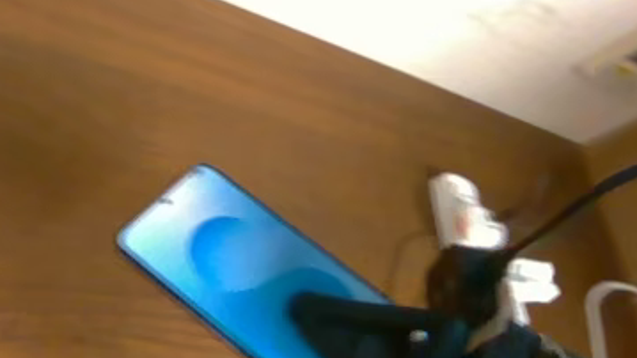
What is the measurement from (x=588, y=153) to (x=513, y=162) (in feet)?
0.842

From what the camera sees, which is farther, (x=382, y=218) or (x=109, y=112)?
(x=382, y=218)

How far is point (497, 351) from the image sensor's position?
269 millimetres

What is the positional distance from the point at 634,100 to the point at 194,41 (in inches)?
29.29

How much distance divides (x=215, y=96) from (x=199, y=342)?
264 millimetres

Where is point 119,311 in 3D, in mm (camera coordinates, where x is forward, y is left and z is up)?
(457, 163, -108)

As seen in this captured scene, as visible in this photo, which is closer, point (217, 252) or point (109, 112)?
point (217, 252)

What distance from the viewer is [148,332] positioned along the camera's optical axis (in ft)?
1.522

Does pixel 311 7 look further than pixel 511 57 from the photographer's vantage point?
No

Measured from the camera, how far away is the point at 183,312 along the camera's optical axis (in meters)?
0.492

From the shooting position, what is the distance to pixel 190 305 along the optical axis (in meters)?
0.278

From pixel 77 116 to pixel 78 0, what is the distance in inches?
5.40

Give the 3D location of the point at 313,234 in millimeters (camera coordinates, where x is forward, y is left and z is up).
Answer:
(623, 7, -60)

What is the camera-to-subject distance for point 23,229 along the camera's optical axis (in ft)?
1.427

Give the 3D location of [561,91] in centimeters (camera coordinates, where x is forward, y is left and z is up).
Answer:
(94.8, -37.8, 13.8)

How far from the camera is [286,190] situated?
2.049 ft

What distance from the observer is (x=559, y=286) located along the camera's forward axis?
875 millimetres

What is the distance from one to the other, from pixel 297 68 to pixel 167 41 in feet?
0.578

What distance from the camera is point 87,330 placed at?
435mm

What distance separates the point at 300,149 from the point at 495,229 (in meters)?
0.262

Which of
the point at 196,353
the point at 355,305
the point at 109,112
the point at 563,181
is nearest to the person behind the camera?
the point at 355,305

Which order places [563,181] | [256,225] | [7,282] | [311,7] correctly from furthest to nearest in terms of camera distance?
[563,181]
[311,7]
[7,282]
[256,225]

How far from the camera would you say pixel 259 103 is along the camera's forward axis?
0.654 m
